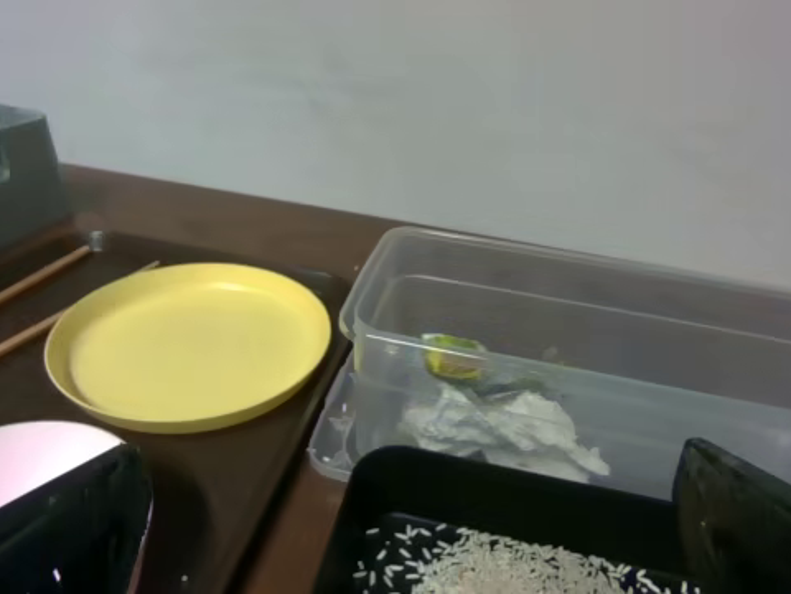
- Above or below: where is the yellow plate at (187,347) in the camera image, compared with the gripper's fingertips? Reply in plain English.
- In the camera image, the yellow plate at (187,347) is above the gripper's fingertips.
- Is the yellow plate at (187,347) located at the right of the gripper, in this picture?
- no
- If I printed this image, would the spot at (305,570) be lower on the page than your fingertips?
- Yes.
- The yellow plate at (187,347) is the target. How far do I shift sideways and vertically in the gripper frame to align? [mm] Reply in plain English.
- It's 154 millimetres left and 121 millimetres down.
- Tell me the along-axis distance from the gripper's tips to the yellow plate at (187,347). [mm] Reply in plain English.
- Close to 257 millimetres.
